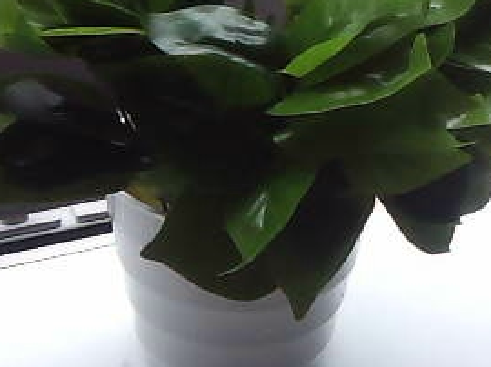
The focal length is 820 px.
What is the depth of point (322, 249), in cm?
33.4
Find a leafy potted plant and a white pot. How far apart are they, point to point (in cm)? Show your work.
Leafy potted plant: pixel (250, 137), depth ≈ 32.4 cm
White pot: pixel (217, 347), depth ≈ 44.9 cm
Gap in the image plane ≈ 12.0 cm
Depth gap = 44.9 - 32.4 = 12.5 cm
Distance = √(gap in the image plane² + depth gap²) = √(12.0² + 12.5²) = 17.3 cm
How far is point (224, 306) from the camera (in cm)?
43.0
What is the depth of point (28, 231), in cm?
64.1
